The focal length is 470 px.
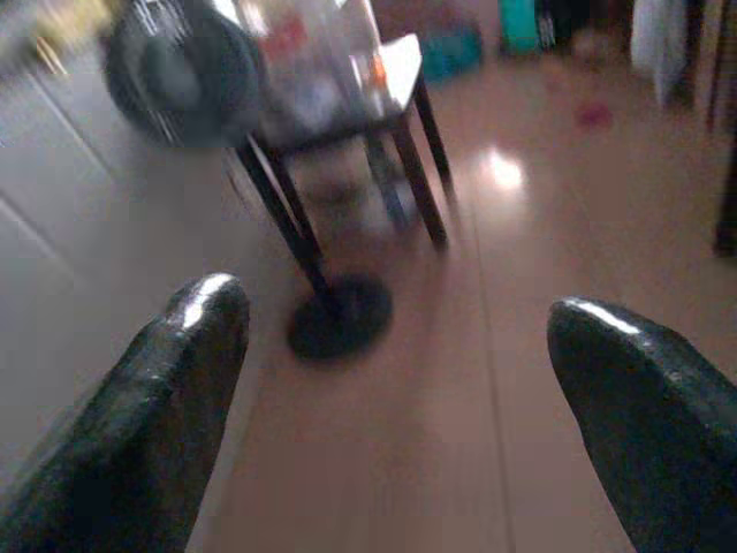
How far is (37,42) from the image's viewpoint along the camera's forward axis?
0.739 m

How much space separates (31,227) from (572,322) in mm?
779

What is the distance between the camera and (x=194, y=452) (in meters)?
0.072

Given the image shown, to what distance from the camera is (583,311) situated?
8.9cm

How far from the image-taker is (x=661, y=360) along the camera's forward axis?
0.068 metres

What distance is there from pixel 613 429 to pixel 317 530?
855 mm

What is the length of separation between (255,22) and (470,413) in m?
0.861

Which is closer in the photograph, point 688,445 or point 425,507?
point 688,445

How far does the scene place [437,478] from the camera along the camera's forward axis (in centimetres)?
81.0

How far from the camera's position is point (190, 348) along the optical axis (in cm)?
7.1

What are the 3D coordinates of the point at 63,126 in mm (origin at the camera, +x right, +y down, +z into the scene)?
(-489, -238, 739)

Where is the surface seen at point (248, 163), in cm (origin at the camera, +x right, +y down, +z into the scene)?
(-22.4, -20.5, 84.6)

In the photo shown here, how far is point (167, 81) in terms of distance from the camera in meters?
0.705

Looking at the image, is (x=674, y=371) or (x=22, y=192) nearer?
(x=674, y=371)

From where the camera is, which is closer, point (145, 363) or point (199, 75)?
point (145, 363)

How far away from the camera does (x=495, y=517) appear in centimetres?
75.2

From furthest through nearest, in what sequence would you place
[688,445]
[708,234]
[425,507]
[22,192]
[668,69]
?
[668,69]
[708,234]
[425,507]
[22,192]
[688,445]

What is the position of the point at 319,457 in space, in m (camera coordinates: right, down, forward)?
(-0.100, 0.348, 0.894)

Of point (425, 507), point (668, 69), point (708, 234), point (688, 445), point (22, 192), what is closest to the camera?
point (688, 445)

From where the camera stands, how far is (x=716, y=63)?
1.099 m

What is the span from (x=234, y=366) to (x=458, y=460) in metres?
0.808

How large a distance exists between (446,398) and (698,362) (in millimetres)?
862

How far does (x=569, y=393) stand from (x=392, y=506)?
0.802 metres
